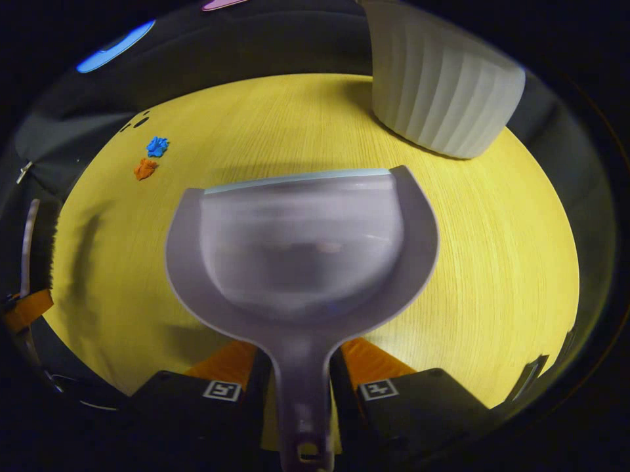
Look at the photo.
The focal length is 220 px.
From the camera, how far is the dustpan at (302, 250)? About 16.1 cm
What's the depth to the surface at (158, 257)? About 16.5 cm
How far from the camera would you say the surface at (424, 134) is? About 19.2 cm
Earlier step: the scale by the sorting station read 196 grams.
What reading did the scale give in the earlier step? The scale read 196 grams.
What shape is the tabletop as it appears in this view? It looks like a rounded oval.
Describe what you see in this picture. A gripper holds a pale dustpan over a yellowish wood-grain surface, with a white ribbed container standing at the upper right. Small blue and orange crumpled pieces and a few dark bits lie toward the upper left, and part of a brush is visible at the left edge. The surroundings are dark.
